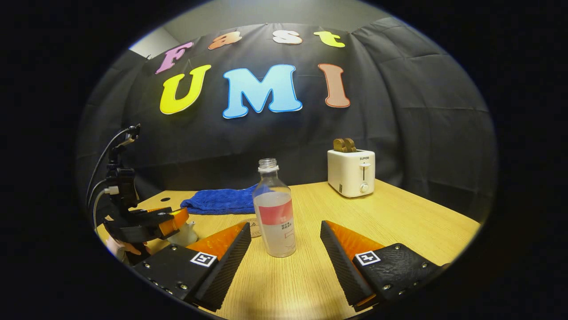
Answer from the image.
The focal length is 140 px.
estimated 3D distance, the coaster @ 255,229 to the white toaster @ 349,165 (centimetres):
31.9
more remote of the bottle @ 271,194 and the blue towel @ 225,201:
blue towel
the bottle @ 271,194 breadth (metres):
0.050
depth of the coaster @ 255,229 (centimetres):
28.6
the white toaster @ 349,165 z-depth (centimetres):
38.2
